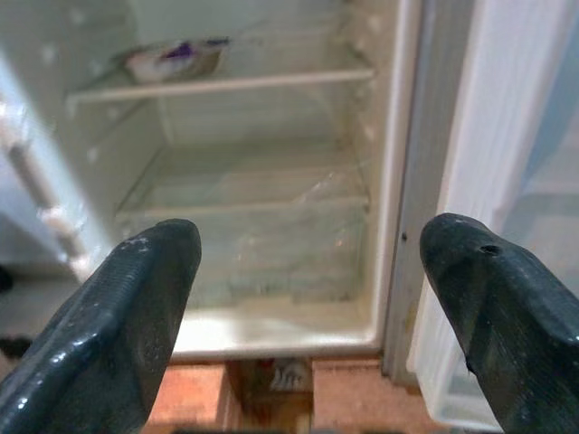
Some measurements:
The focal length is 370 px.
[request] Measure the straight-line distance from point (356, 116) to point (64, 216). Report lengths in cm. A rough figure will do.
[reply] 44 centimeters
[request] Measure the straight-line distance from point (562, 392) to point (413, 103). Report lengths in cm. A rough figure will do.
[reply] 31 centimeters
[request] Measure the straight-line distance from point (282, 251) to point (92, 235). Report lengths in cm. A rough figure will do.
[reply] 28 centimeters
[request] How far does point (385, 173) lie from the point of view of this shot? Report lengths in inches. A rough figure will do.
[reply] 16 inches
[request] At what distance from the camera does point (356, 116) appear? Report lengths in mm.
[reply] 587 millimeters
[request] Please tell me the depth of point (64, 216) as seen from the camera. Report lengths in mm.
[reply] 455 millimeters
